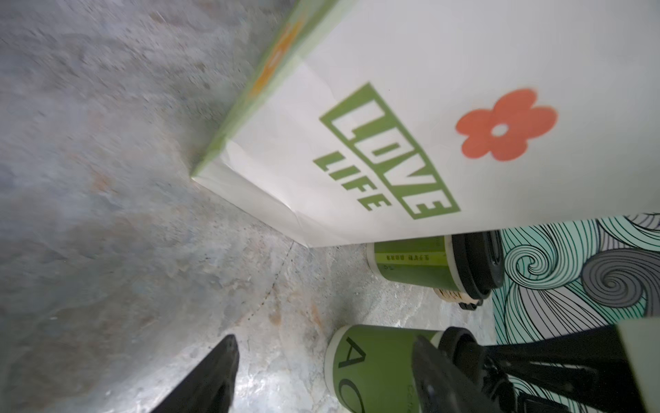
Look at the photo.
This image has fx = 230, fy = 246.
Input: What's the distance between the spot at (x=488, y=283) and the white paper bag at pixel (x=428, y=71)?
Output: 195 millimetres
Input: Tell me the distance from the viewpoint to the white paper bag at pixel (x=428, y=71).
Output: 64 millimetres
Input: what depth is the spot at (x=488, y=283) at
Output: 196 millimetres
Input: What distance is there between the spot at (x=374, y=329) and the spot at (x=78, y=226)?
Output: 212 millimetres
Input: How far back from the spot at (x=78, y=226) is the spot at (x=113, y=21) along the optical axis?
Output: 22 millimetres
